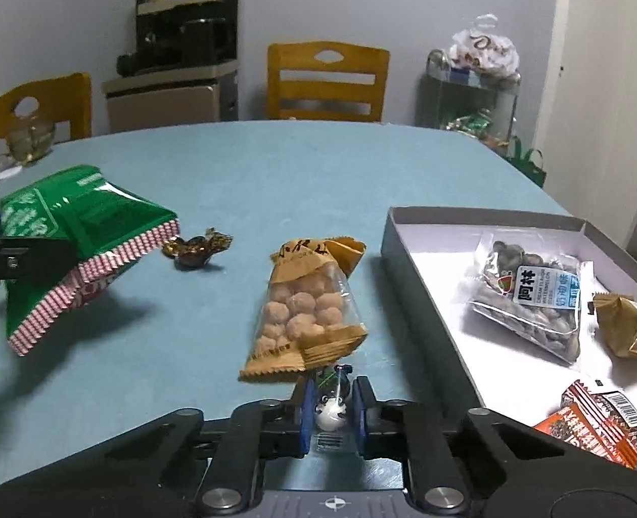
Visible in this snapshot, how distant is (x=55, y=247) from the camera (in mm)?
141

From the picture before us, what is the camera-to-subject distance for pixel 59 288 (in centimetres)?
14.9

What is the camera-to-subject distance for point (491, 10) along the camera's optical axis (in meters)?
1.192

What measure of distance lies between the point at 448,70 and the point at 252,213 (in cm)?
113.6

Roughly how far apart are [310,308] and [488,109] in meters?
1.407

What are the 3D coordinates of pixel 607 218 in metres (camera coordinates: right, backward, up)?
(1.773, -1.813, 0.300)

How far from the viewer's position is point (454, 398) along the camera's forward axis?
0.472 feet

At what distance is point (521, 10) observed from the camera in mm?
1181

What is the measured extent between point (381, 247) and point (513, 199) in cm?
23.4

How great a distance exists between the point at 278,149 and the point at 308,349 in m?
0.369

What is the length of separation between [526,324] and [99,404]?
23.5 centimetres

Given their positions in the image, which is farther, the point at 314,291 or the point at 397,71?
the point at 397,71

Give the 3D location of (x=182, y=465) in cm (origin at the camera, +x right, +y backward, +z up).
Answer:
(-2.9, -6.6, -4.2)

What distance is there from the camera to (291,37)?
1265 mm

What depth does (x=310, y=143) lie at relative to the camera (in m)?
0.512

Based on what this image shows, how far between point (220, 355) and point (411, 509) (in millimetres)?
156

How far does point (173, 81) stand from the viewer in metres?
1.029

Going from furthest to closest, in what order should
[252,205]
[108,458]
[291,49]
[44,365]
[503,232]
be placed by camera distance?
[291,49] → [252,205] → [503,232] → [44,365] → [108,458]

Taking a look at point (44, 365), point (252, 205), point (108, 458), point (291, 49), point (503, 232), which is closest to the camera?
point (108, 458)

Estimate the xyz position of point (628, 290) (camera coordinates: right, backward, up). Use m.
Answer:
(0.238, -0.216, -0.017)

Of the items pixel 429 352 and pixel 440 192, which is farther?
pixel 440 192

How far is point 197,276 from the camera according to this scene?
247 mm

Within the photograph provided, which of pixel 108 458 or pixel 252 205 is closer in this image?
pixel 108 458
